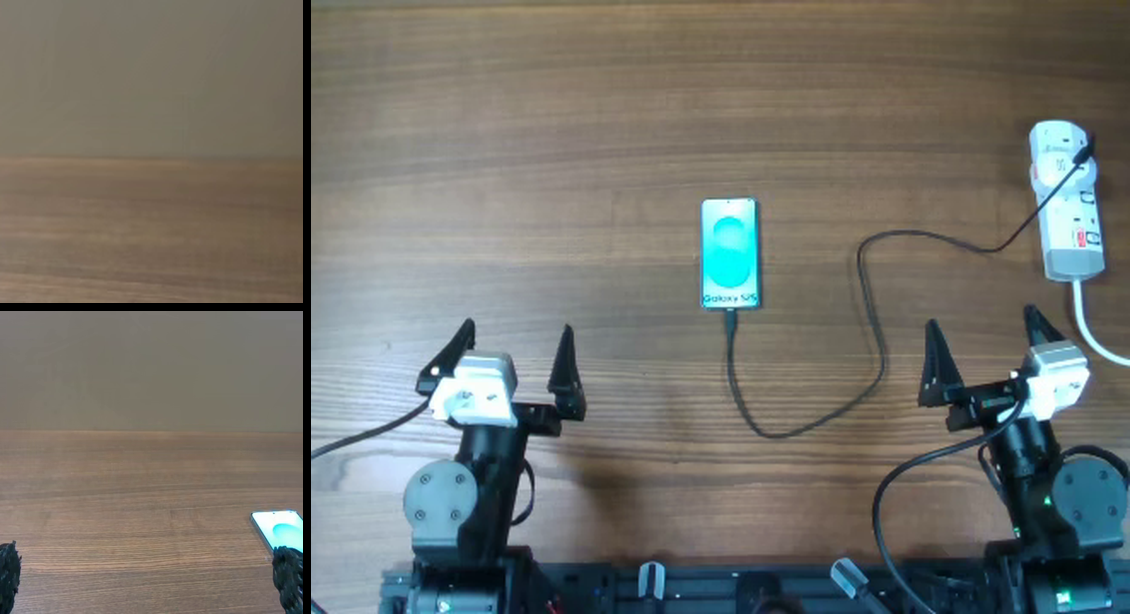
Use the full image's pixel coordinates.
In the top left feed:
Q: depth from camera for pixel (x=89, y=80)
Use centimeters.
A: 61.9
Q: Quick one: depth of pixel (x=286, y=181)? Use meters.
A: 0.590
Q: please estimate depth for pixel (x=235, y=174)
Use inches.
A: 23.9
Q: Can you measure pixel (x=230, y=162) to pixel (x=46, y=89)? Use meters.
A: 0.223
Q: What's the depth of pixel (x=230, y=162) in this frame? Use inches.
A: 25.0
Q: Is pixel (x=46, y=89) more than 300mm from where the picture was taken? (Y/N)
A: Y
